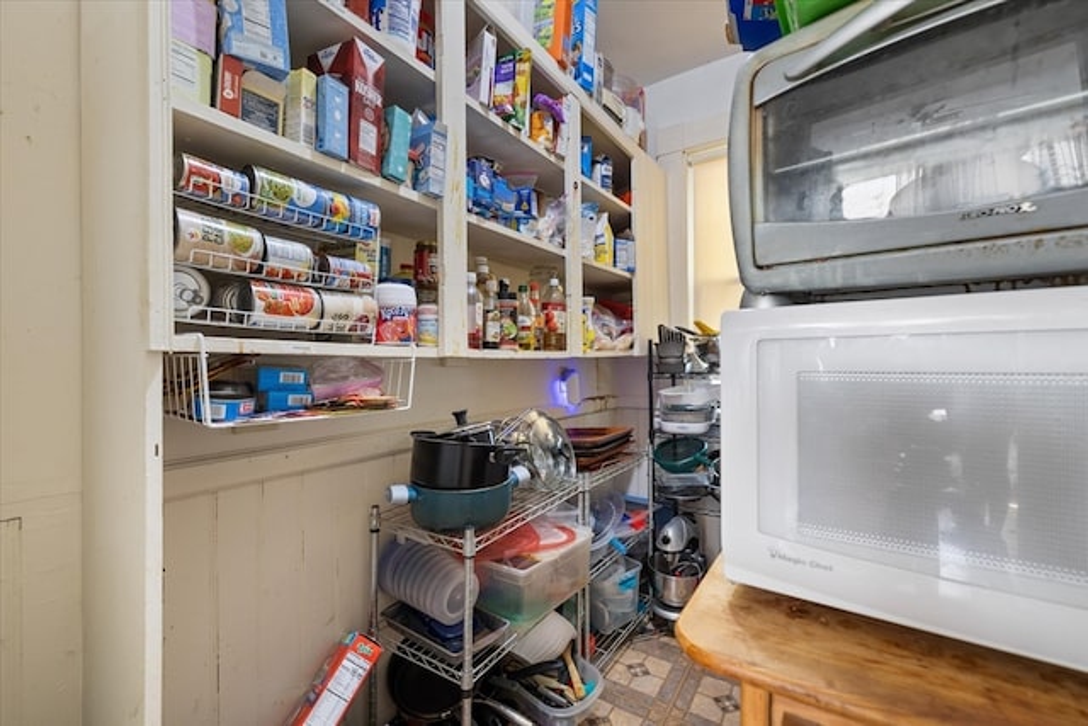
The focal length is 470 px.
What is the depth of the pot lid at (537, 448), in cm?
144.7
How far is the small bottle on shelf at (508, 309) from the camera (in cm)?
135.7
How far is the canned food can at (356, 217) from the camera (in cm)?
87.8
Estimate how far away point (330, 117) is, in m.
0.822
